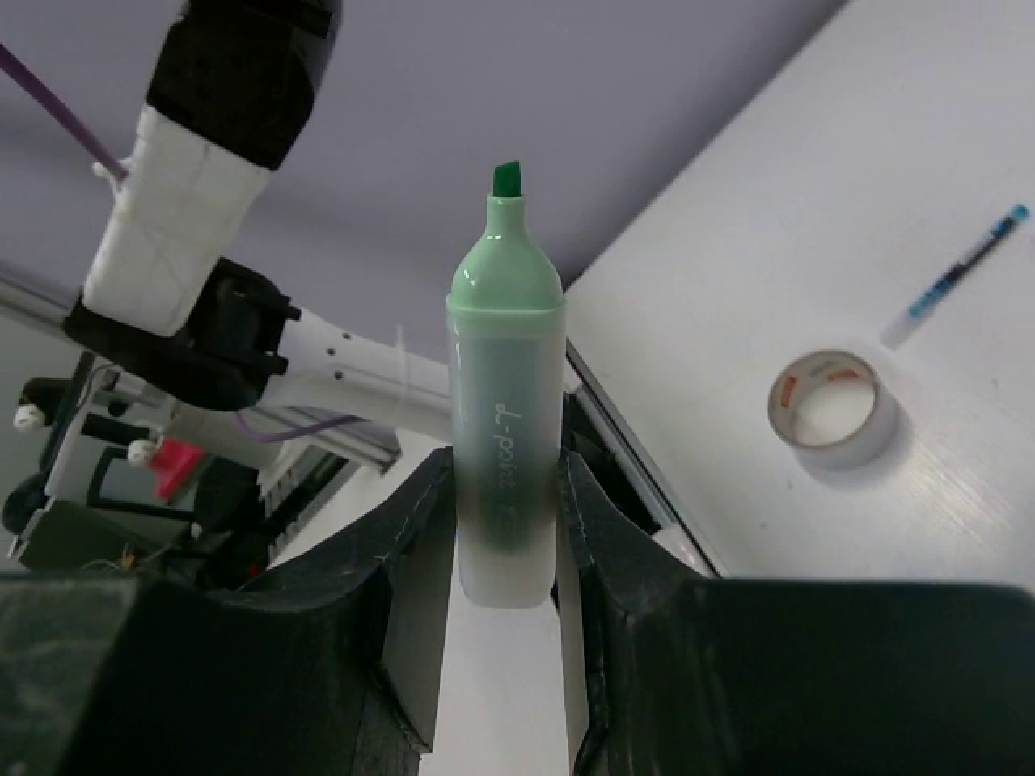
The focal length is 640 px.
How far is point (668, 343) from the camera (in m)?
0.665
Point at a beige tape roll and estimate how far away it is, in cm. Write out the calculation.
Position in the image: (820, 367)
Edge pixels: (793, 362), (871, 459)
Size in pixels = sqrt((871 - 793)**2 + (459 - 362)**2) = 124 px
Real size ~ 9.4 cm
Depth = focal length * real size / size in pixels = 640 * 9.4 / 124 = 48.5 cm
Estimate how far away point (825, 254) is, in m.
0.586
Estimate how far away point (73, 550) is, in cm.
234.2
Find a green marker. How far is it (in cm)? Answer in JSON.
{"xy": [505, 306], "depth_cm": 12.1}
